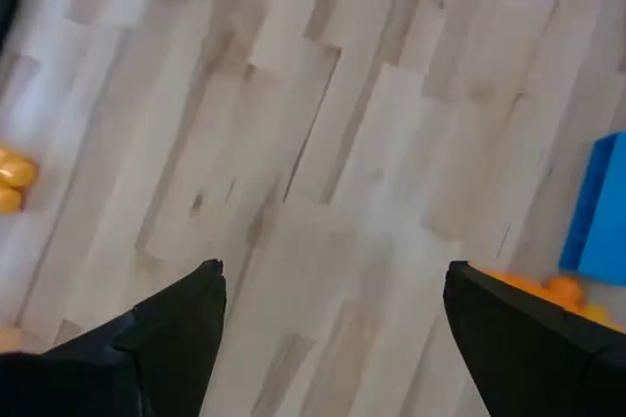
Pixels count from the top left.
Q1. Left of the end effector or right of it, where's the blue block near 612,233?
A1. right

Q2. How far is the blue block near 612,233 in front of your fingers, counting only the direction they point? Roughly is fine.
A2. around 197 mm

